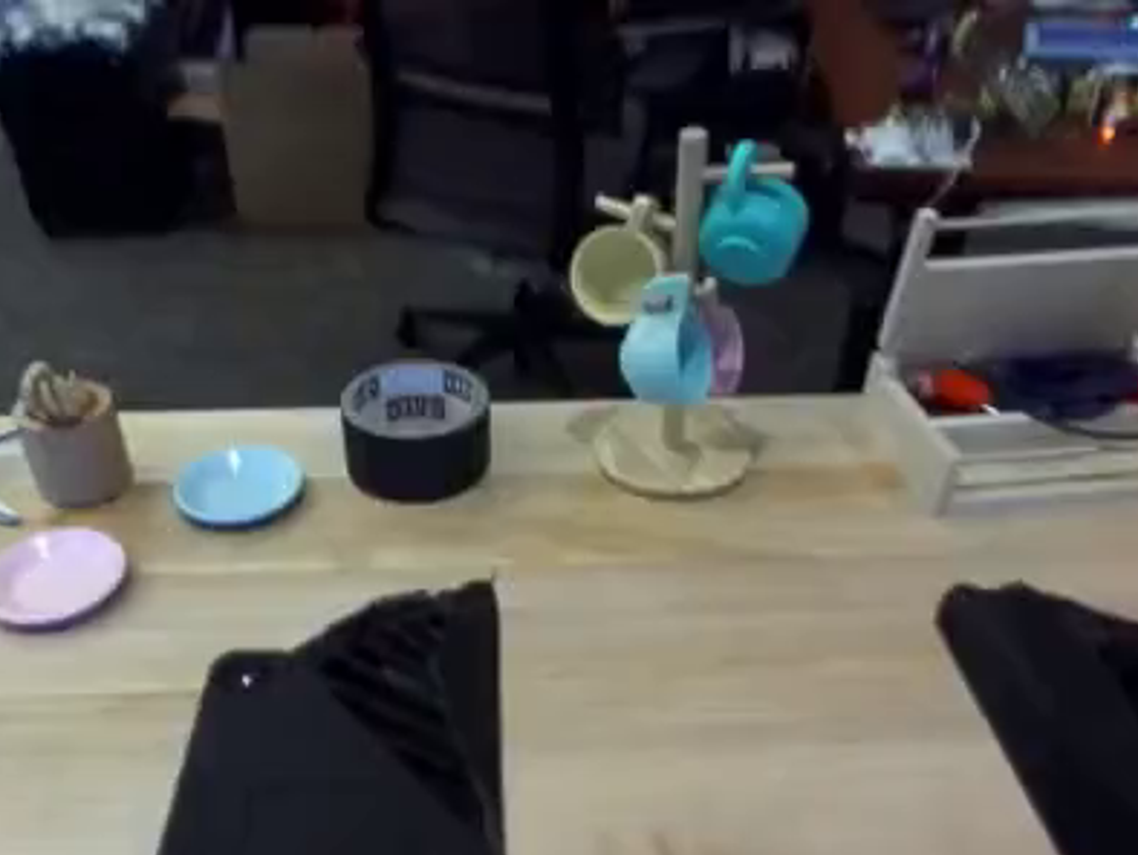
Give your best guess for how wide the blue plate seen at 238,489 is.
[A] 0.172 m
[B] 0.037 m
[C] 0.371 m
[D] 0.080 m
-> [D] 0.080 m
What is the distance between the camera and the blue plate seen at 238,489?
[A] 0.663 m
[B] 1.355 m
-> [A] 0.663 m
